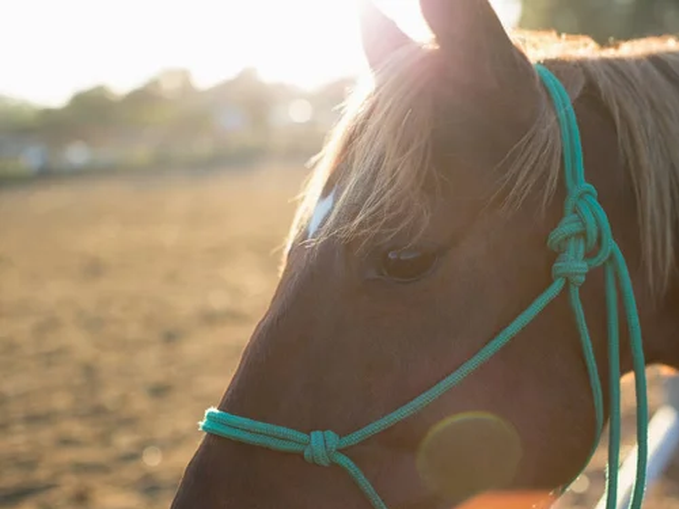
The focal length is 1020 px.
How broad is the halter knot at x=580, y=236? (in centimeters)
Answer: 5.4
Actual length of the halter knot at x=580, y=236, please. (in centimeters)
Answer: 9.0
